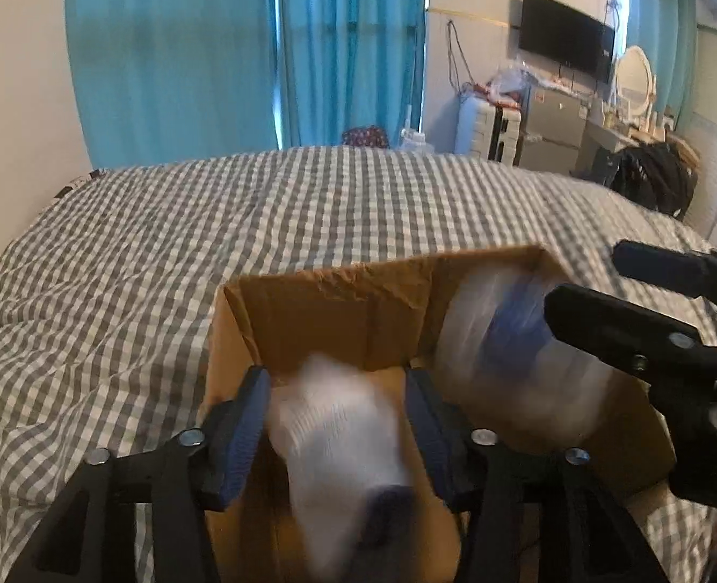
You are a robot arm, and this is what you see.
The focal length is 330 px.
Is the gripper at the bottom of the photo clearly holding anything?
Not clearly; a blurry white item is between its jaws
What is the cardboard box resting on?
The cardboard box is on a bed with a checked cover.
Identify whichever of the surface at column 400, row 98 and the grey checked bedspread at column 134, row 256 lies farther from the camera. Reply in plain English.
In this photo, of the surface at column 400, row 98 and the grey checked bedspread at column 134, row 256, the more distant one is the surface at column 400, row 98.
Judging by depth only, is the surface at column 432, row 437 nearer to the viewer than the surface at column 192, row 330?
yep
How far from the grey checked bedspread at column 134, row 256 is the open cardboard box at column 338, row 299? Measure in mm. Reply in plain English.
The open cardboard box at column 338, row 299 and the grey checked bedspread at column 134, row 256 sit about 277 millimetres from each other.
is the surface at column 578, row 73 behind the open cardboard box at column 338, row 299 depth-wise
yep
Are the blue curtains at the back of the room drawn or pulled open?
Mostly drawn
